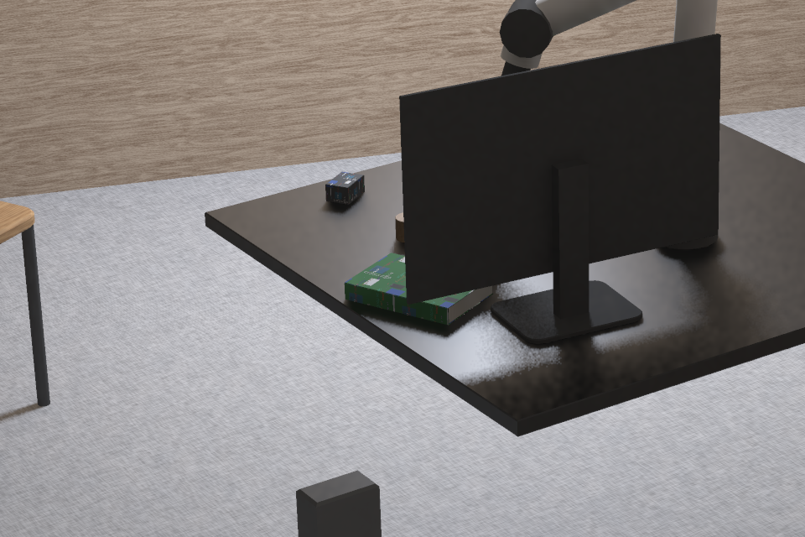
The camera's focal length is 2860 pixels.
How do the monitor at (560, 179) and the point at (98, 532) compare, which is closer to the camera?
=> monitor at (560, 179)
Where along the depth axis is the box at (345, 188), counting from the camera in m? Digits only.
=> 5.27
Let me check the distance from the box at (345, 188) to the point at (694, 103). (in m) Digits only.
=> 0.79
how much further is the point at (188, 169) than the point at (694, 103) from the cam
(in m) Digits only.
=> 2.73
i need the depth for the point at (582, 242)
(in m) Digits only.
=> 4.74
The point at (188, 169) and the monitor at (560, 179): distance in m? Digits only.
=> 2.94
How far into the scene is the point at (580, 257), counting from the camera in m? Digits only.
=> 4.75
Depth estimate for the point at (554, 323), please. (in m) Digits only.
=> 4.77
